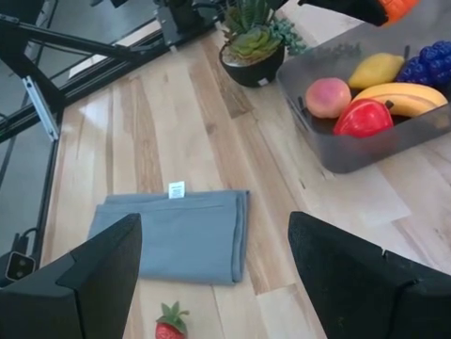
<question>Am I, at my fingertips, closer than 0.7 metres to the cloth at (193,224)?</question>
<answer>Yes</answer>
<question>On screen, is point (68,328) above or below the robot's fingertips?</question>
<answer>Below</answer>
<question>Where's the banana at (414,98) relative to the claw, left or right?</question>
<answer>Right</answer>
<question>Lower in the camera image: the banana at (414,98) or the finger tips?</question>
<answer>The finger tips</answer>
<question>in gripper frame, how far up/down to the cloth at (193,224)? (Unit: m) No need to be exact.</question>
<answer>0.14 metres down</answer>
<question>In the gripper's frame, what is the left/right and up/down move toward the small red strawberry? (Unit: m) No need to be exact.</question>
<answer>0.03 metres to the left, 0.20 metres down</answer>
